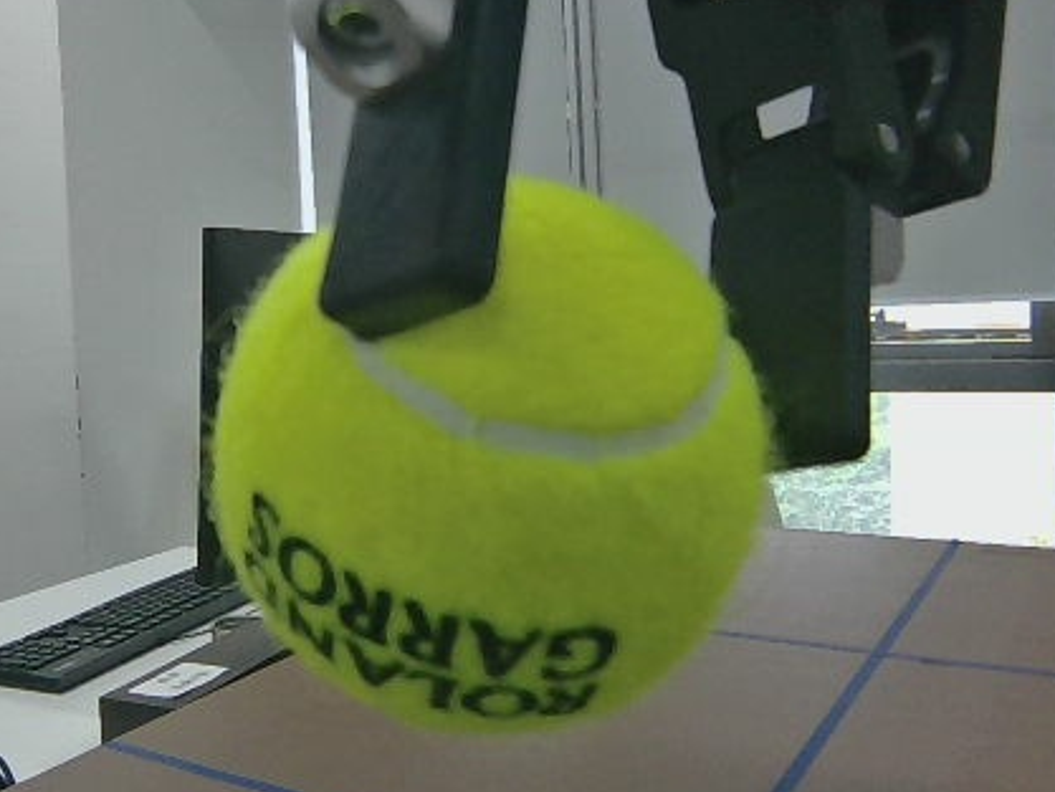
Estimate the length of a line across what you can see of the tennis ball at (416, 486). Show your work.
True size ≈ 6.9 cm
Edge pixels: (224, 541), (755, 391)
Apparent size = √((755 - 224)² + (541 - 391)²) = 552 px
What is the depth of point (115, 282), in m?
2.449
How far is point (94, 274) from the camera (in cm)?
240.1
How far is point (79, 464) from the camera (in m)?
2.362
